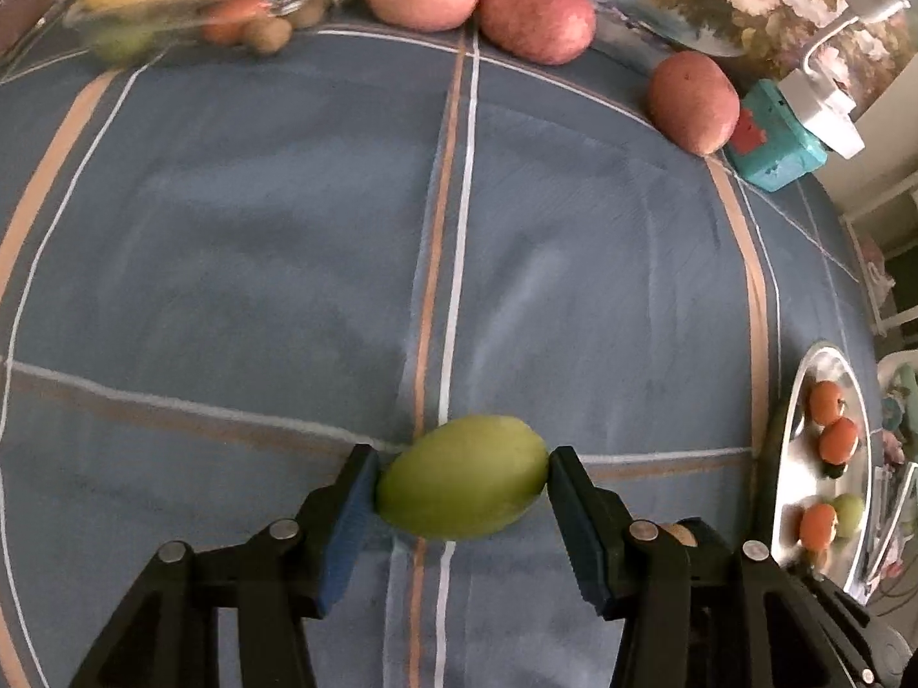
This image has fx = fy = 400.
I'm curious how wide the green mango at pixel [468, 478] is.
approx. 4.8 centimeters

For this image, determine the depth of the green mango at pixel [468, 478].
approx. 10.0 centimeters

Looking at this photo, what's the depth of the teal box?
approx. 22.4 centimeters

